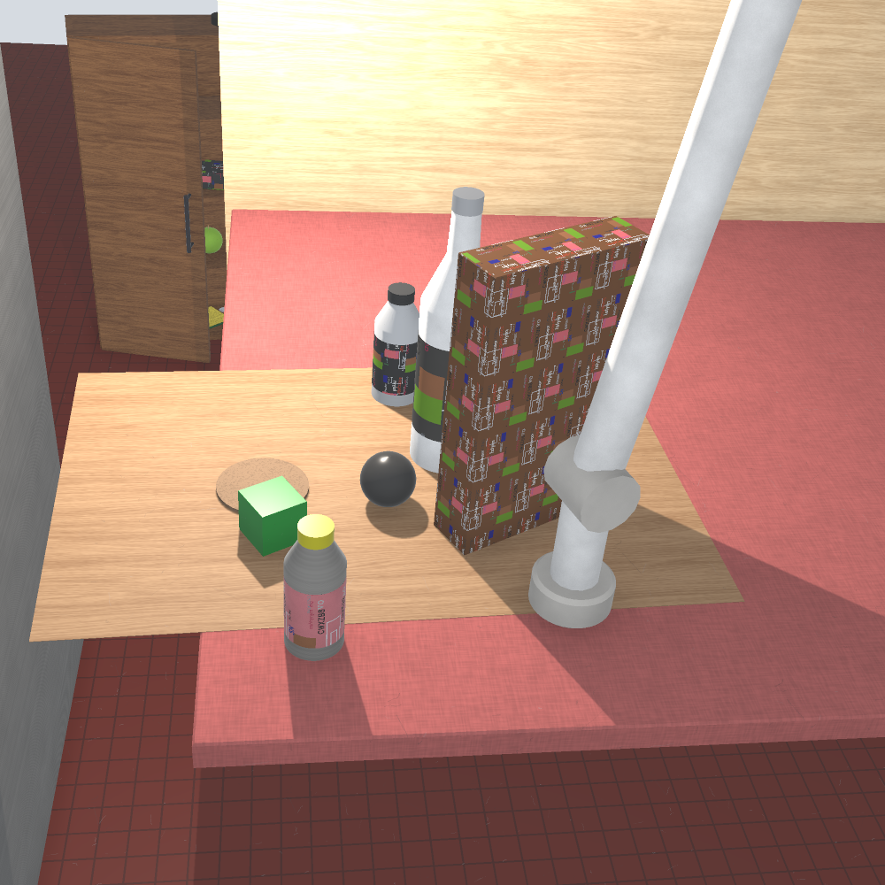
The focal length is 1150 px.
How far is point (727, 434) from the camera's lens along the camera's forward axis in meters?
1.328

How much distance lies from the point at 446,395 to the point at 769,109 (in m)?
0.959

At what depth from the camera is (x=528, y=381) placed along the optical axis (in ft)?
3.404

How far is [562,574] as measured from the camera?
1.031 metres

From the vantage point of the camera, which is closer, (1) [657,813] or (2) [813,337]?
(2) [813,337]

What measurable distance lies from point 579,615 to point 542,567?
2.23 inches

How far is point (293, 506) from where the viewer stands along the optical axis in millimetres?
1083

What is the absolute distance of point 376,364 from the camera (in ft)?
4.283

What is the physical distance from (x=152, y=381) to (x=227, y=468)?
198 mm

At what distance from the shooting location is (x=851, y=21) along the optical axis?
1.681 m

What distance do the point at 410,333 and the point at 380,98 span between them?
54.6 centimetres

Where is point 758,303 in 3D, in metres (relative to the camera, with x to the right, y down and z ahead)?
(0.442, -0.193, 1.608)

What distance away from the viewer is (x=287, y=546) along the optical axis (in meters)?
1.106

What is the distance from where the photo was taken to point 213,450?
122.8cm

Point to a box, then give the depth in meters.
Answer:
(525, 370), 1.027 meters

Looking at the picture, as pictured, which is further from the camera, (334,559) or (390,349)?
(390,349)

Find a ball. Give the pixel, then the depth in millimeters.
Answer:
(388, 479), 1133 millimeters

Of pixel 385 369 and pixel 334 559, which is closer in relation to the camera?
pixel 334 559

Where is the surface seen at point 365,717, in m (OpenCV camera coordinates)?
(-0.063, 0.225, 0.942)
